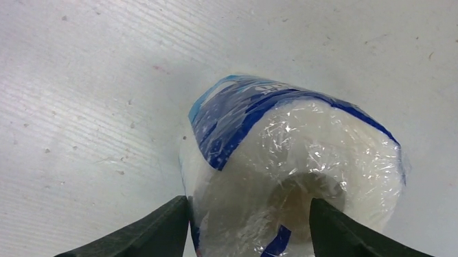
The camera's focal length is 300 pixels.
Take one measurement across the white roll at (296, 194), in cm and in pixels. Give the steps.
True size: about 10.1 cm
Edges: (192, 221), (401, 167)
Size in the image = sqrt((401 - 192)^2 + (221 - 167)^2) = 216 px
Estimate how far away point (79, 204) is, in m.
0.23
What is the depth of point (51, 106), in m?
0.20
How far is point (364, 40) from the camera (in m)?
0.24
